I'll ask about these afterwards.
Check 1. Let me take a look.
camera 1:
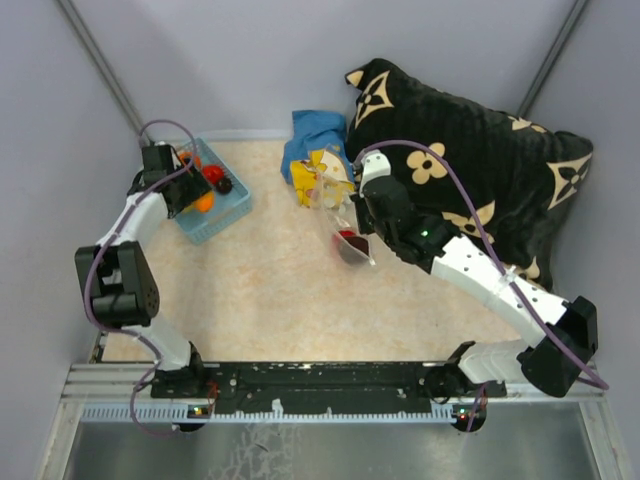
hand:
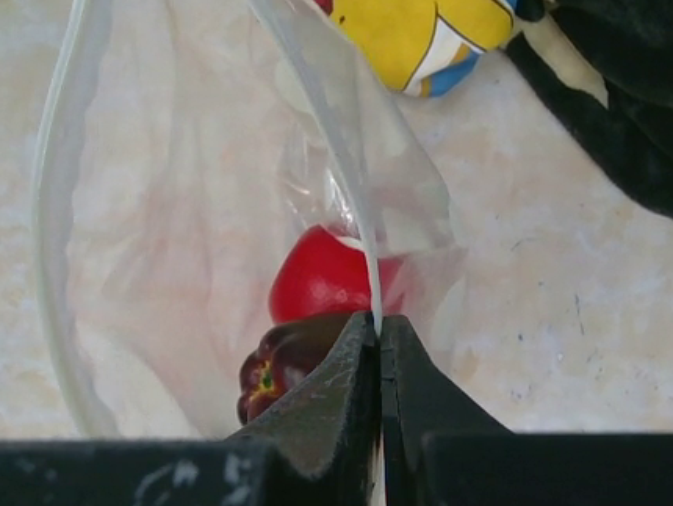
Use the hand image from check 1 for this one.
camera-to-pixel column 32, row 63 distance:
42.2cm.
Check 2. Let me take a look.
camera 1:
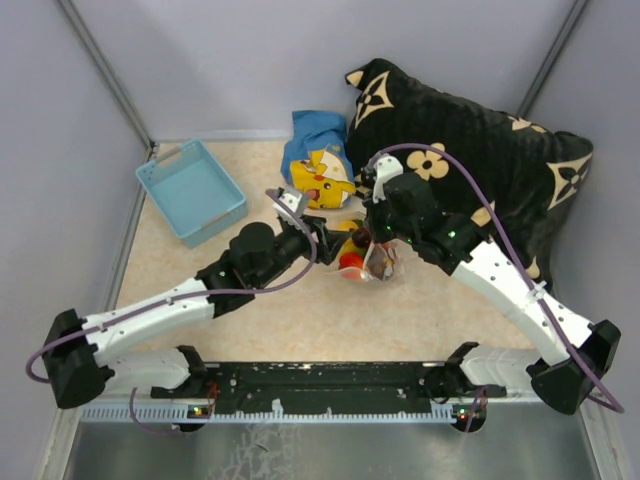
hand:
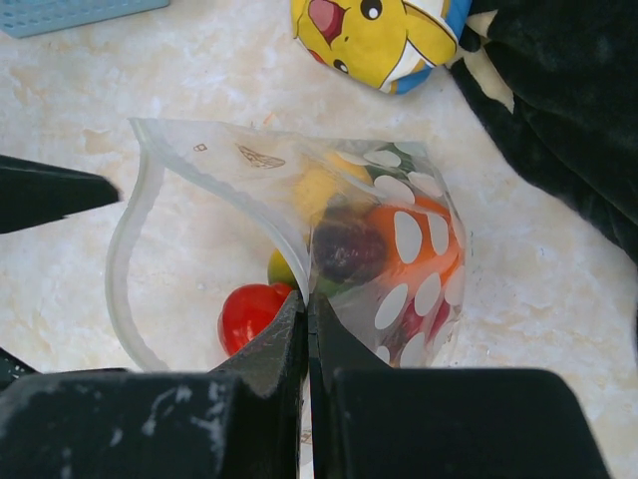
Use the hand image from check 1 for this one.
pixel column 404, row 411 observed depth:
8.7cm.
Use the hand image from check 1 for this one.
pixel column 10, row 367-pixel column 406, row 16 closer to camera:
Pixel column 406, row 16.
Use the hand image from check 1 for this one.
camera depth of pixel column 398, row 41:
33.8cm.
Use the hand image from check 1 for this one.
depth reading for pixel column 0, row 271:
40.0cm.
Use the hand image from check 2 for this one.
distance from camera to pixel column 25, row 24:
42.4cm.
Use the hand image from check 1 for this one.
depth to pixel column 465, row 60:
33.2cm.
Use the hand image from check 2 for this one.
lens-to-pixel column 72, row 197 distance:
14.4cm.
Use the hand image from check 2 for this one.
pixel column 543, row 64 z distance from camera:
31.7cm.
